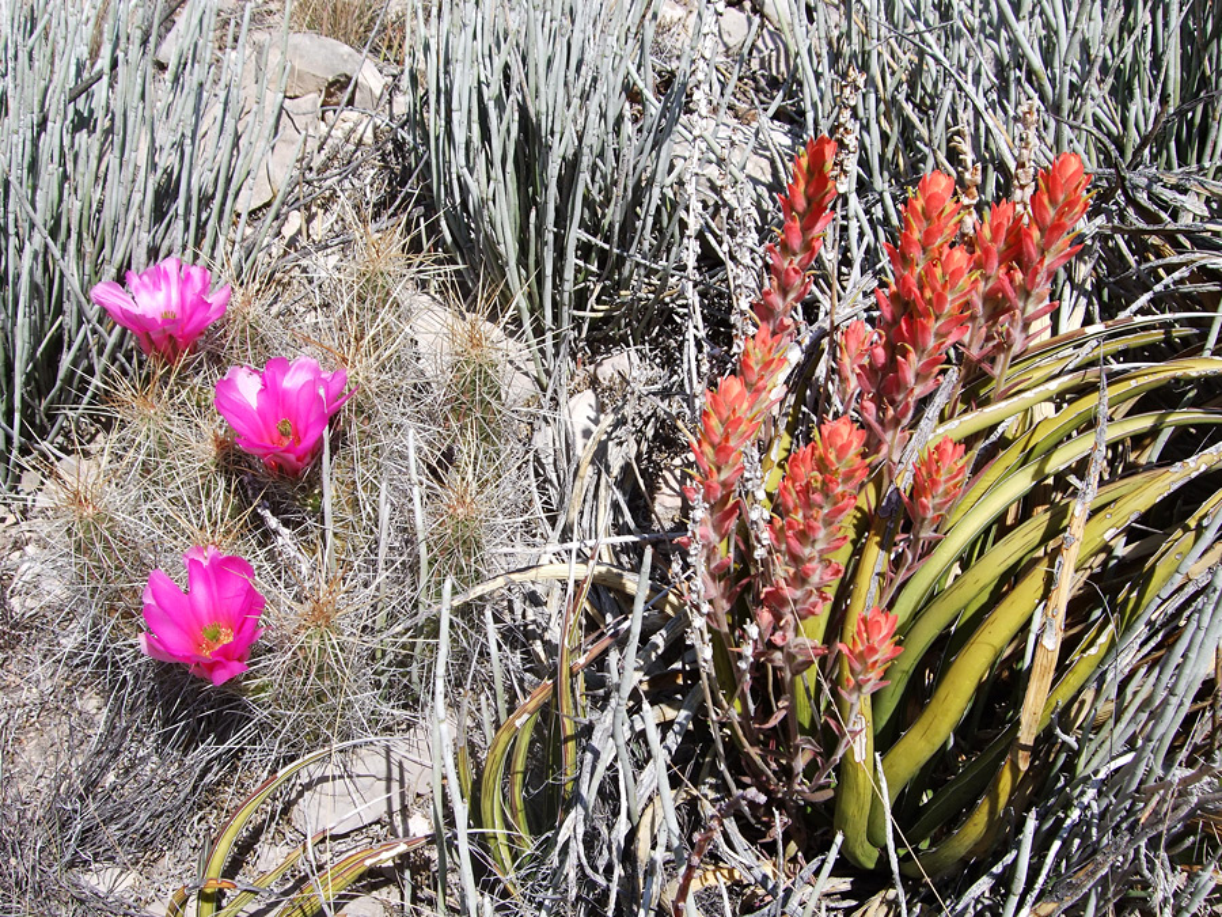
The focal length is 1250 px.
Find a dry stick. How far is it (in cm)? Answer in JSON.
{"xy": [1061, 592], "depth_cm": 59.5}
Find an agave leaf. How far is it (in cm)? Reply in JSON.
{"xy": [532, 708], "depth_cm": 67.0}
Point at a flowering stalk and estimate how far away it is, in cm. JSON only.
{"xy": [910, 319], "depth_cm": 60.8}
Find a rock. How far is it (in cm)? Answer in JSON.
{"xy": [326, 69], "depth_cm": 106.6}
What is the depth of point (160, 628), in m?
0.663
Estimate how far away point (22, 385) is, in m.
0.833
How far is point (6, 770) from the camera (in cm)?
75.4
